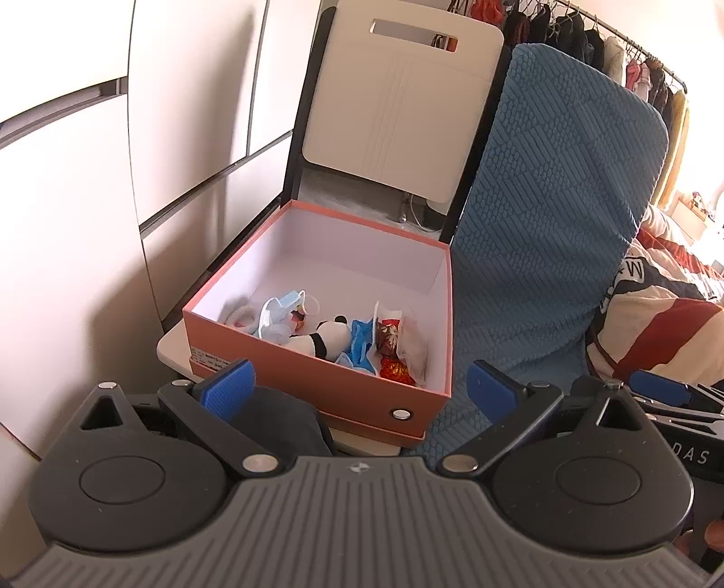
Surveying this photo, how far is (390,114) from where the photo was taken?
545 millimetres

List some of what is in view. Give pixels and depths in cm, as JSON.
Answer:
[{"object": "blue textured chair", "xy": [556, 217], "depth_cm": 53.3}, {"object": "light blue face mask", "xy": [278, 311], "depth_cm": 46.2}, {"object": "open salmon-pink box", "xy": [289, 364], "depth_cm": 35.1}, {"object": "black-and-white panda plush", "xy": [324, 341], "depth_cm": 44.7}]

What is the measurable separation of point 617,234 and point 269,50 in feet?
2.70

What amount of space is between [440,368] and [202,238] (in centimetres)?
54.1

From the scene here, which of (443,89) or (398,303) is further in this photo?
(398,303)

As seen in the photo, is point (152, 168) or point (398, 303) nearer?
point (152, 168)

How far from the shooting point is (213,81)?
1.590 ft

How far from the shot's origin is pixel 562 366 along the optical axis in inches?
22.71

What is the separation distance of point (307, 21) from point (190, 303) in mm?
819

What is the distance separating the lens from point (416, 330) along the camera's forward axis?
0.49 meters

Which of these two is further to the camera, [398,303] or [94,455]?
[398,303]

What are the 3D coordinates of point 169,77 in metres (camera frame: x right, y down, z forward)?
(-0.286, -0.311, 0.378)

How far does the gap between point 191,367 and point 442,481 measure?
1.451 ft

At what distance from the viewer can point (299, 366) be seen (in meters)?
0.35

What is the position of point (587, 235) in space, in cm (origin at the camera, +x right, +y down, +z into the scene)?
(42.7, -9.4, 53.4)

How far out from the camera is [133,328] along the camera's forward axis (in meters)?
0.48

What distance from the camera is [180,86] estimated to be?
0.41 meters

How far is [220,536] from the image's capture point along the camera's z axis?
3.9 centimetres
